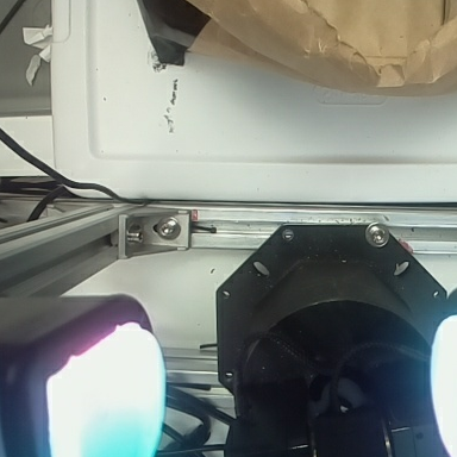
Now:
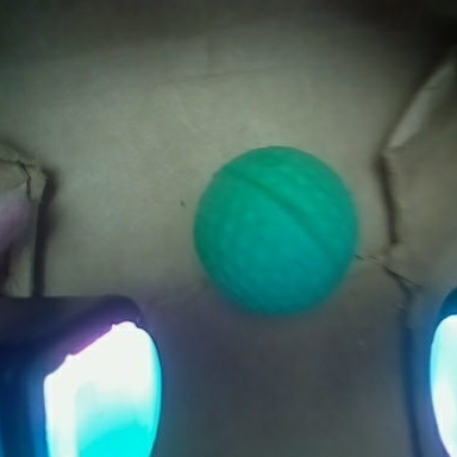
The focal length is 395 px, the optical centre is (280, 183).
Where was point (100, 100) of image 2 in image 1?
out of view
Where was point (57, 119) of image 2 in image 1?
out of view
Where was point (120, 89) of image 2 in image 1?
out of view
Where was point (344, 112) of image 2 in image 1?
out of view
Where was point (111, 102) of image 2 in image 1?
out of view
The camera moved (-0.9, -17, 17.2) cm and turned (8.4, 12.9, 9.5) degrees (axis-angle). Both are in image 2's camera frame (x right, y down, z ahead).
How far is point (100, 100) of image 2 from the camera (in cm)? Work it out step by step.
Match in image 1: out of view, so can't triangulate
Estimated depth ≈ 11.4 cm
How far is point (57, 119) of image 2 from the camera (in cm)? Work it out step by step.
Match in image 1: out of view, so can't triangulate
Estimated depth ≈ 11.2 cm
